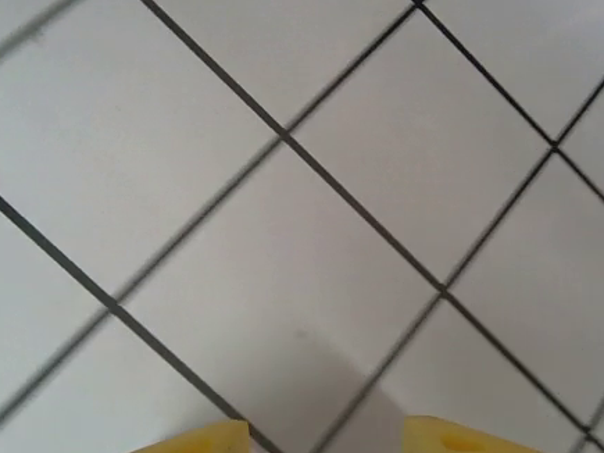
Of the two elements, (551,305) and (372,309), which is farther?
(551,305)

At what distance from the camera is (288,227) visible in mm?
233

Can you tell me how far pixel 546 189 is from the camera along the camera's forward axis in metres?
0.27

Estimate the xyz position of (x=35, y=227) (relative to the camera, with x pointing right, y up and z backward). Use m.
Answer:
(-0.101, 0.000, -0.208)

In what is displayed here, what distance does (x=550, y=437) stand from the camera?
0.812ft

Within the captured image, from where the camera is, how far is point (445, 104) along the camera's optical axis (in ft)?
0.87

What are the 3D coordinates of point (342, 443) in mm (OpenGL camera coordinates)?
(17, -90, -223)

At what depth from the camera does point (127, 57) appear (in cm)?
22.9

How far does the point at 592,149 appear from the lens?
282 millimetres

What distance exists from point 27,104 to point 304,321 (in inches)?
5.47

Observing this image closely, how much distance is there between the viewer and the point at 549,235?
0.27 m

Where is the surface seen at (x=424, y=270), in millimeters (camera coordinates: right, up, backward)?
(55, -20, -246)

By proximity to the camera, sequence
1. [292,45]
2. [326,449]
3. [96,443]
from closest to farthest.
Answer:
[96,443]
[326,449]
[292,45]

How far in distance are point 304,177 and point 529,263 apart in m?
0.12

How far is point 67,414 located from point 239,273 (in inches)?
3.24

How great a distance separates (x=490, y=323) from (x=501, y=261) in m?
0.03

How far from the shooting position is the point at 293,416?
220 millimetres

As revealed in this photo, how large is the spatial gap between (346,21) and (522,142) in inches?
4.14

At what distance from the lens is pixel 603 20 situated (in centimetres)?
29.9

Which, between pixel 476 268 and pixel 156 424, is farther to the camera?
pixel 476 268

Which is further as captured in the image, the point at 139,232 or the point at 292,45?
the point at 292,45

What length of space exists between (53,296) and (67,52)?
98 mm

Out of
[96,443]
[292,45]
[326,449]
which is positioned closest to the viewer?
[96,443]
